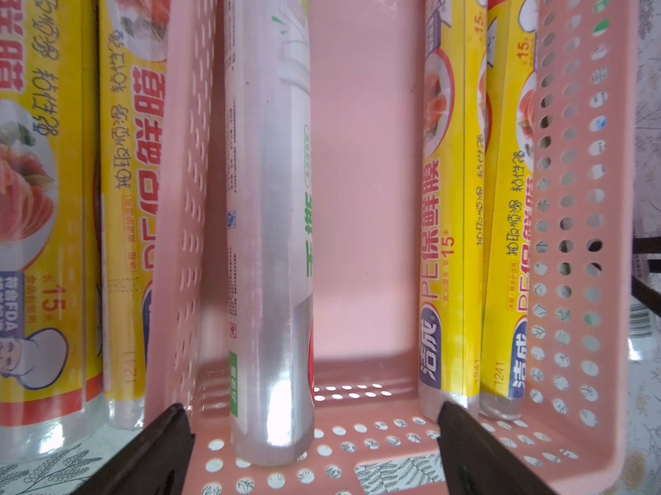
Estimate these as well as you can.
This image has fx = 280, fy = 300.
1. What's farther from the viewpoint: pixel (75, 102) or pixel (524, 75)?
pixel (524, 75)
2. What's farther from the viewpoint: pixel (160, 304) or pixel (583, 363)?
pixel (583, 363)
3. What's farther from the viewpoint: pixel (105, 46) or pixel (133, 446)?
pixel (105, 46)
